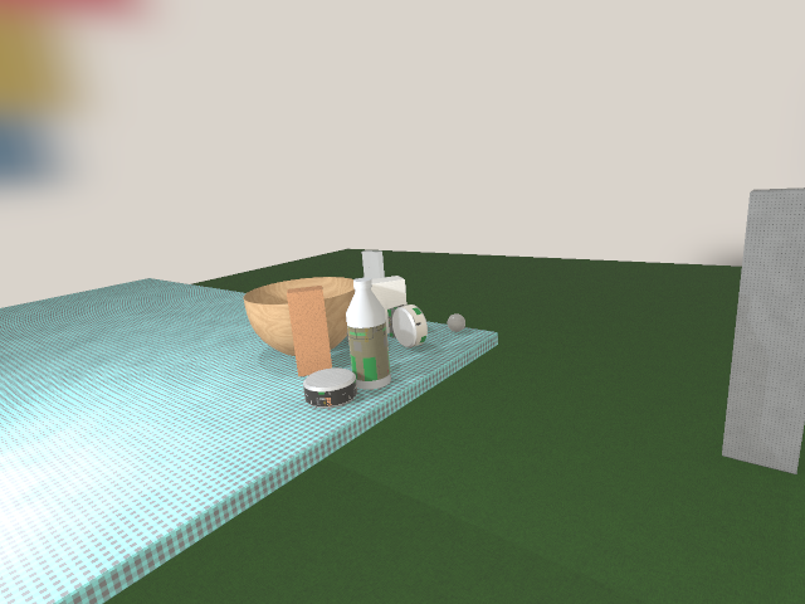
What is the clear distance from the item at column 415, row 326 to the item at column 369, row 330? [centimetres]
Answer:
11
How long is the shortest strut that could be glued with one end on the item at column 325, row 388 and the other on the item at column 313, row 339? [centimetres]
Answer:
6
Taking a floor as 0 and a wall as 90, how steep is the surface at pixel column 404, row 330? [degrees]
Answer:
90
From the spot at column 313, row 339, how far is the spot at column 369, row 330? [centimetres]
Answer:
14
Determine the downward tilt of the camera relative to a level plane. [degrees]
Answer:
15
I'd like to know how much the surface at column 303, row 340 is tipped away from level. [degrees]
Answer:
90
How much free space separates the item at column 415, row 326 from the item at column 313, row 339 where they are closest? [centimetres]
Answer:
15
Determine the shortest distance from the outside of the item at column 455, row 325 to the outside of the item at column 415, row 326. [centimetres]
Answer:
9
